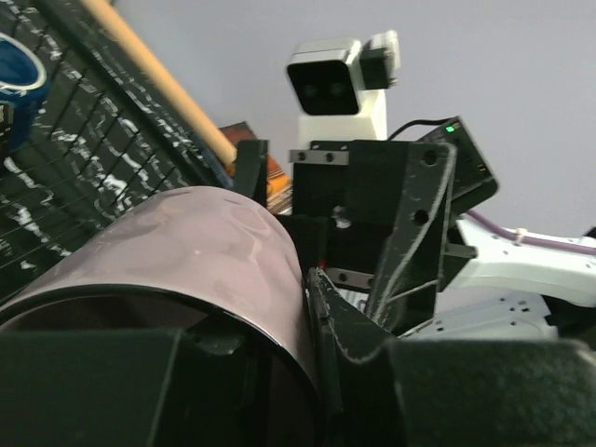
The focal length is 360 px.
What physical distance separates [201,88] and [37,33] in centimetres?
28.6

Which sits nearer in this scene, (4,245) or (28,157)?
(4,245)

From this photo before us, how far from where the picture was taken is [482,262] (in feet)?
1.10

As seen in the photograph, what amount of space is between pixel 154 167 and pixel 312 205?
0.40m

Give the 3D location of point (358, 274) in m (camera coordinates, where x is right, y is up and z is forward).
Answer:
(0.039, -0.031, 0.240)

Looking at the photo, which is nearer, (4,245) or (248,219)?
(248,219)

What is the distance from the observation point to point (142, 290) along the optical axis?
2.89 inches

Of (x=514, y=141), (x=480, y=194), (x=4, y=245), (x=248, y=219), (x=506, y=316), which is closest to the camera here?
(x=248, y=219)

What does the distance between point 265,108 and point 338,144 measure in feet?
1.77

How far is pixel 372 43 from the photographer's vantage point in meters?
0.21

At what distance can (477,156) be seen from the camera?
255mm

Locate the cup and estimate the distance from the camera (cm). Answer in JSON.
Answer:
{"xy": [186, 251], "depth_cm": 8.8}

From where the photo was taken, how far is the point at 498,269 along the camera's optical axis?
346mm

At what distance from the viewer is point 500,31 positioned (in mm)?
574

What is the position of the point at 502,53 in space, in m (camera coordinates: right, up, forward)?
(0.332, 0.283, 0.587)

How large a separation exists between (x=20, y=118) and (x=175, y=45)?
45.2 centimetres

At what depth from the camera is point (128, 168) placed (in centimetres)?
52.1

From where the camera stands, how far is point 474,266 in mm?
336
